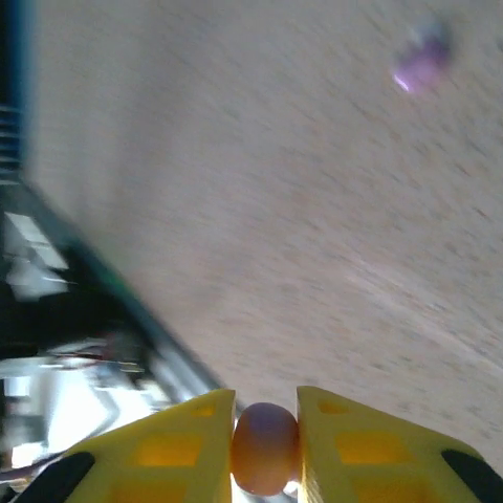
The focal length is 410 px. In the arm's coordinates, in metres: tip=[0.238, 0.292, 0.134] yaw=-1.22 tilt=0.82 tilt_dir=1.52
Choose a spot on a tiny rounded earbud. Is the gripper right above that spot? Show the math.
Tiny rounded earbud: pixel (265, 453)
Where the gripper would land: (265, 408)
Gap right in the picture ≈ 0.009 m
Gap up in the picture ≈ -0.002 m
Picture right, in the arm's axes = (cos(yaw), sin(yaw)) = (cos(-1.22), sin(-1.22)) = (0.344, -0.939)
Picture up, in the arm's axes = (-sin(yaw), cos(yaw)) = (0.939, 0.344)
Move = gap right * picture right + gap up * picture up = 0.009 * (0.344, -0.939) + (-0.002) * (0.939, 0.344) = (0.001, -0.009) m
Target = tip + move = (0.238, 0.292) + (0.001, -0.009) = (0.239, 0.283) m
Distance to move = sqrt(0.001^2 + (-0.009)^2) = 0.009 m
Lined up (within 0.02 m)? 0.009 < 0.02, so yes
